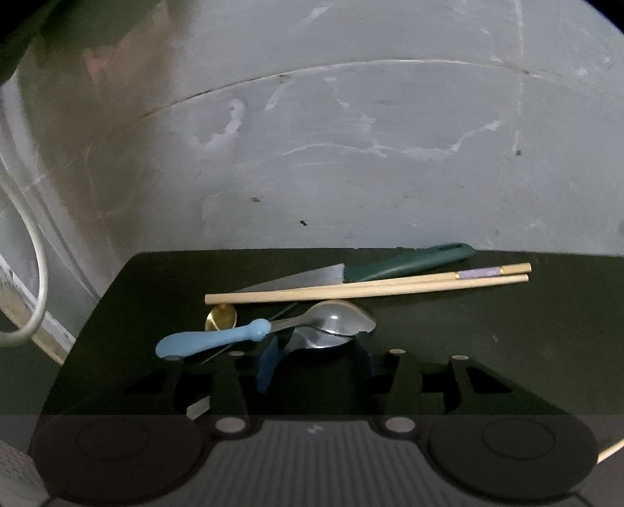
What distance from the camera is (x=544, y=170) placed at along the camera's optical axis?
148mm

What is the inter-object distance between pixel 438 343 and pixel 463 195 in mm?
104

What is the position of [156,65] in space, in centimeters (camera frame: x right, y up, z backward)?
(-11.3, 14.4, -14.3)

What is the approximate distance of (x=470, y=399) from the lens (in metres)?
0.062

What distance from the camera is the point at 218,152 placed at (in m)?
0.193

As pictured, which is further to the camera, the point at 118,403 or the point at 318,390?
the point at 318,390

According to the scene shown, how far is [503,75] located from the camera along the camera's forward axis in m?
0.115

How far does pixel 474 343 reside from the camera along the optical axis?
0.154m

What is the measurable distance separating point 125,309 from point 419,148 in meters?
0.279

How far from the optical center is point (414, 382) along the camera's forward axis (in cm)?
7.3

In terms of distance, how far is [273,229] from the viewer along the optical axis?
23.7 centimetres

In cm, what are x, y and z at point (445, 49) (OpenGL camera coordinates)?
(7.3, 12.4, -11.5)

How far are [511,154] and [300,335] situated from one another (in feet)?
0.588

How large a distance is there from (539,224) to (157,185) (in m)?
0.325

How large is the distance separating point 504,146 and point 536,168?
0.106 feet

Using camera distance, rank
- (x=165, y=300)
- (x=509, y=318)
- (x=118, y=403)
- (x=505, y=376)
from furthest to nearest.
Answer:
(x=165, y=300) → (x=509, y=318) → (x=505, y=376) → (x=118, y=403)

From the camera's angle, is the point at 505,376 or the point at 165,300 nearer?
the point at 505,376

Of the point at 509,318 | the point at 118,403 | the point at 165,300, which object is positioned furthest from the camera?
the point at 165,300

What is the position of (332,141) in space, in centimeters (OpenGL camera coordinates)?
(1.1, 8.3, -17.5)

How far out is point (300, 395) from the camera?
140 millimetres

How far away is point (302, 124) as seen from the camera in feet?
0.554

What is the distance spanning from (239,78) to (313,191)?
0.097 metres

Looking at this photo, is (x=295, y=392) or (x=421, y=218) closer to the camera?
(x=295, y=392)
